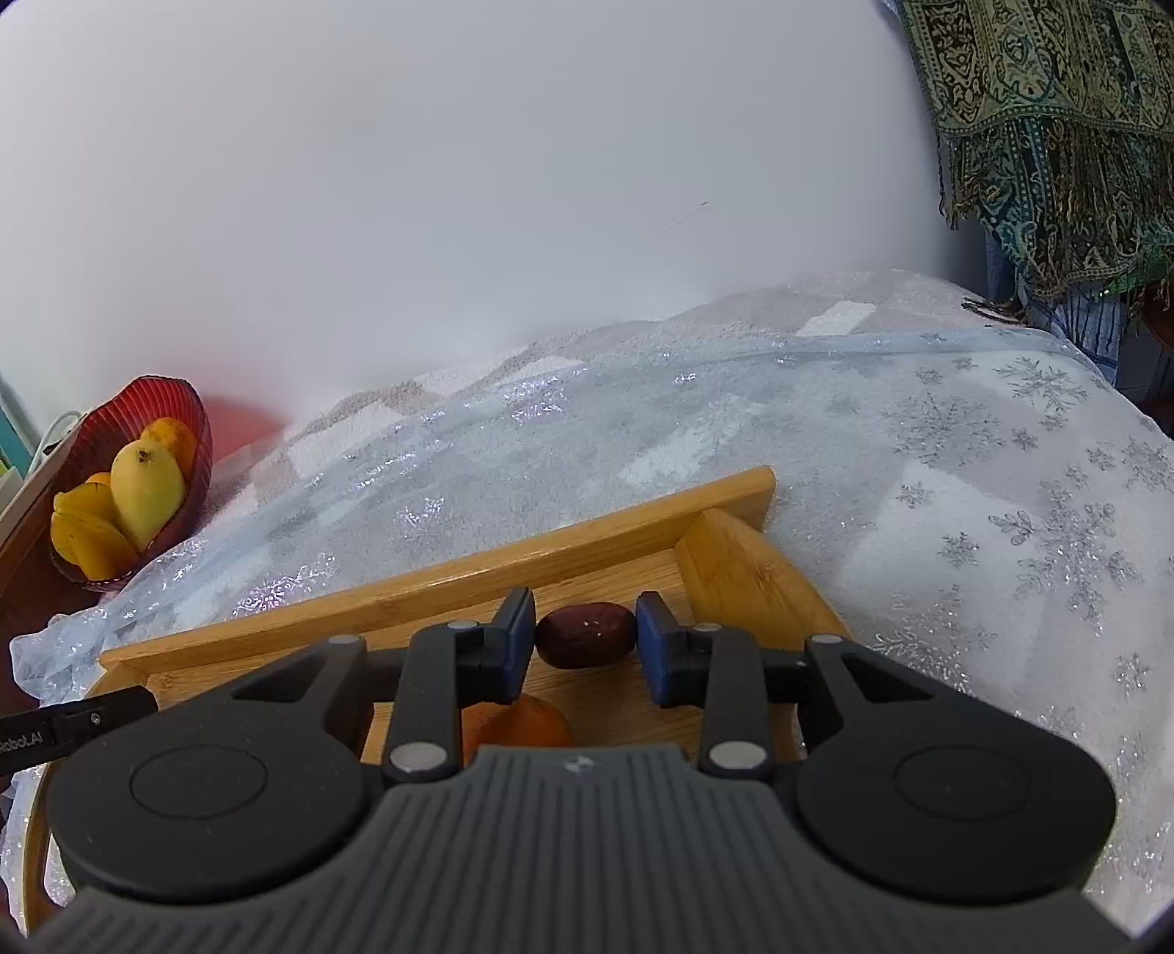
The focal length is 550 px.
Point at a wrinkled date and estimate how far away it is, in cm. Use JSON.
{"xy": [585, 634], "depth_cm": 13.3}
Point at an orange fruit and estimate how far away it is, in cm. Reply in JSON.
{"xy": [169, 432], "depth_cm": 37.9}
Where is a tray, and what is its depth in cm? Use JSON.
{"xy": [695, 544], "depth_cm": 19.1}
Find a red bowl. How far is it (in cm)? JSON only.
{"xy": [161, 395], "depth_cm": 41.6}
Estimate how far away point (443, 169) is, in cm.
39.1
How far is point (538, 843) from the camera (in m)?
0.044
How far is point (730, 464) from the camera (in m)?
0.250
